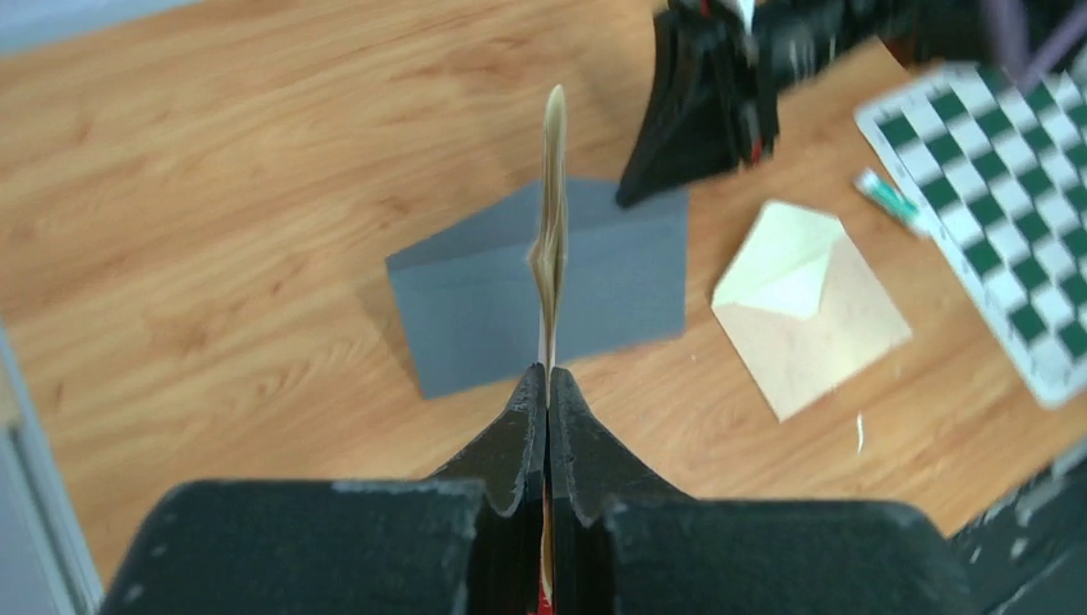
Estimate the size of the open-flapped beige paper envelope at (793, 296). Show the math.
Actual size: about 15.4 cm
Edges: (751, 232), (847, 378)
Apparent size = sqrt((847 - 751)^2 + (378 - 232)^2) = 175 px
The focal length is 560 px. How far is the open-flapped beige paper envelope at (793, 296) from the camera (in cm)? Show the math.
Distance from the camera = focal length * actual size / apparent size = 560 * 15.4 / 175 = 49.3 cm
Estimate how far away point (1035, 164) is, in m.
0.574
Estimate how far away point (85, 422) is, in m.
0.391
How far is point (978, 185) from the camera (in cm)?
55.7
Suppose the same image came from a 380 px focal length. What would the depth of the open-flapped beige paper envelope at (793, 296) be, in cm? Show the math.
Distance from the camera = focal length * actual size / apparent size = 380 * 15.4 / 175 = 33.4 cm
